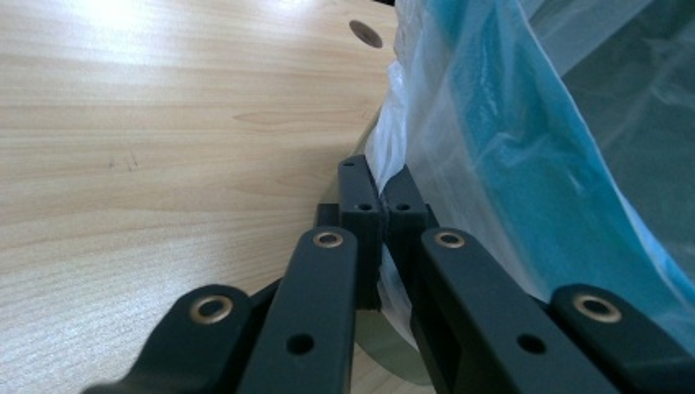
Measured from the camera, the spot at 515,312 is 0.057 metres away.
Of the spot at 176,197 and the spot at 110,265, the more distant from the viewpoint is the spot at 176,197.
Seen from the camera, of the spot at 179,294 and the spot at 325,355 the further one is the spot at 179,294.
